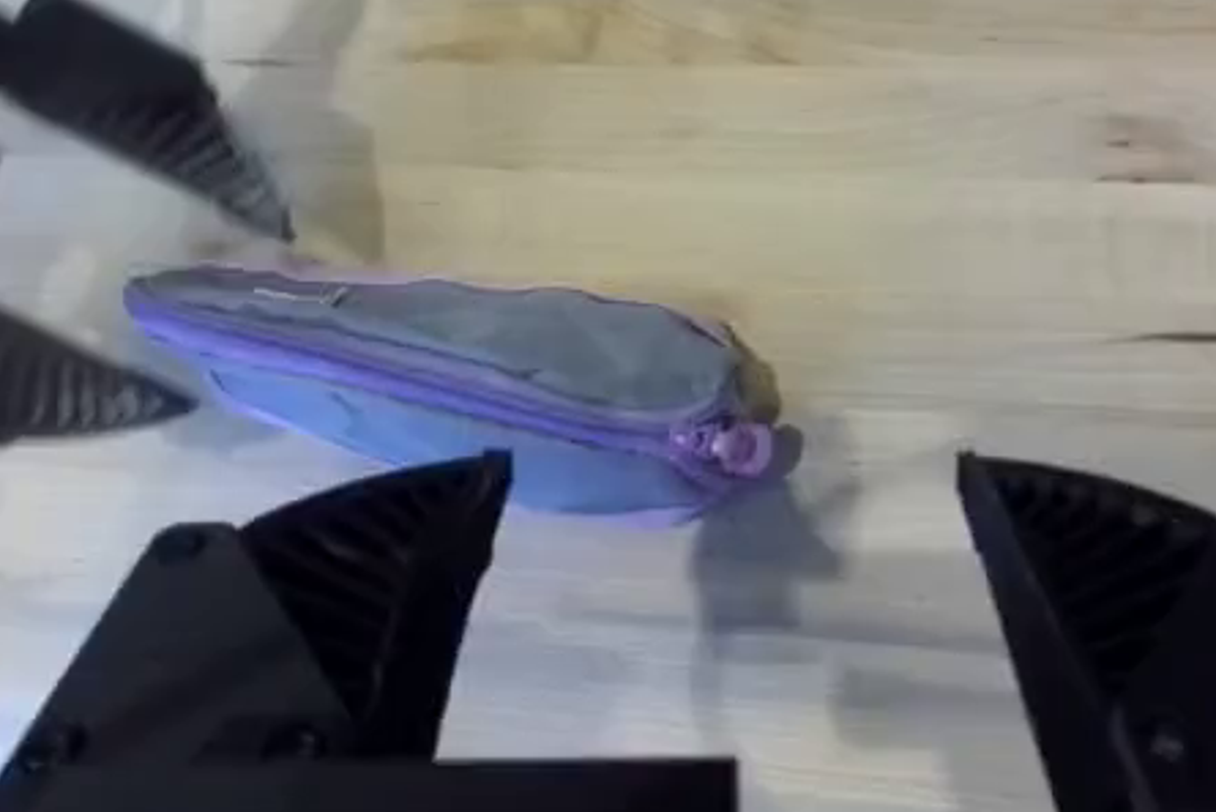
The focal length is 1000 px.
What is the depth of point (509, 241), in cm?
41.3
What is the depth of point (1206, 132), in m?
0.377
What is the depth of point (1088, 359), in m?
0.375
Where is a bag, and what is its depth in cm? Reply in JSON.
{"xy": [430, 370], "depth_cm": 31.6}
